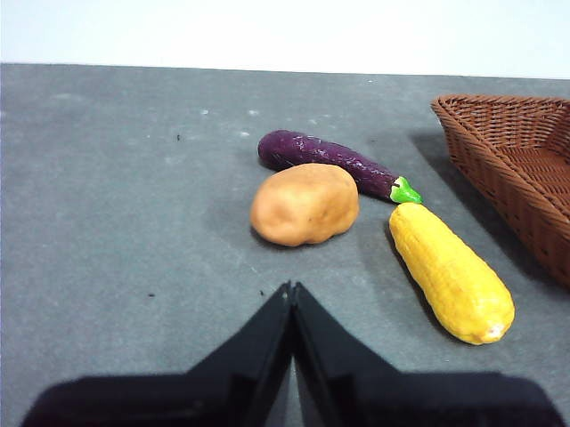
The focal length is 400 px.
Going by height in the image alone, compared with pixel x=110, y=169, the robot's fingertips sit lower.
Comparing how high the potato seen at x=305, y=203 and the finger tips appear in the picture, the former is higher.
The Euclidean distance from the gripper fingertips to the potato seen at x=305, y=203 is 154 millimeters.
